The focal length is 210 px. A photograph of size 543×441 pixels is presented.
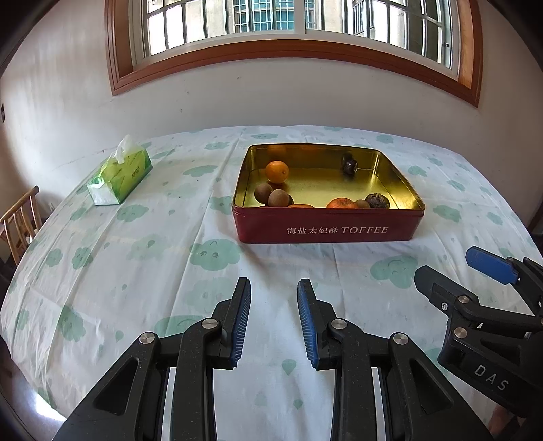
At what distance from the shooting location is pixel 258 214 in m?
0.215

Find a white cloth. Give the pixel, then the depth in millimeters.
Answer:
(136,244), 246 millimeters

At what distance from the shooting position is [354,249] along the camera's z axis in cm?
23.2

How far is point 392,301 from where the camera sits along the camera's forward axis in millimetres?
181

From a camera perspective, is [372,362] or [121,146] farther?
[121,146]

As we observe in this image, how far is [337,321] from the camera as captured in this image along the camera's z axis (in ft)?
0.258

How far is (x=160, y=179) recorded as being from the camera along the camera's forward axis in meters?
0.369

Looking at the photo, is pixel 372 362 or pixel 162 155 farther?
pixel 162 155

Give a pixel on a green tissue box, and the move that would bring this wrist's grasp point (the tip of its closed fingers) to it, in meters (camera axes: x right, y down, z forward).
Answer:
(119, 177), offset (-0.287, -0.132, 0.176)

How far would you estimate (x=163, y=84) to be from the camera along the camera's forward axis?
0.556 m

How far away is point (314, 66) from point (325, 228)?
1.981ft

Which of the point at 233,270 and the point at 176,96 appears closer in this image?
the point at 233,270

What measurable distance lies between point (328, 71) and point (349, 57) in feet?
0.304

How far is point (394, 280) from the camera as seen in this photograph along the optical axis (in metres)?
0.198

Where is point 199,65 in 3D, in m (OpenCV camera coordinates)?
(-0.250, -0.557, 0.512)

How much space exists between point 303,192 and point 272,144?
0.333 feet

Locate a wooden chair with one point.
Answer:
(20, 220)

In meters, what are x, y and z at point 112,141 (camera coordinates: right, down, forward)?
(-0.759, -0.416, 0.705)

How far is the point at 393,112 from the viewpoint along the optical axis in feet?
1.887

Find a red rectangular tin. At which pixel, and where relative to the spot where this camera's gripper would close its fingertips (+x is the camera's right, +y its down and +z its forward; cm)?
(328, 230), offset (6.1, -3.4, 9.6)

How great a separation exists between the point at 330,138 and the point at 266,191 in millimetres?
339
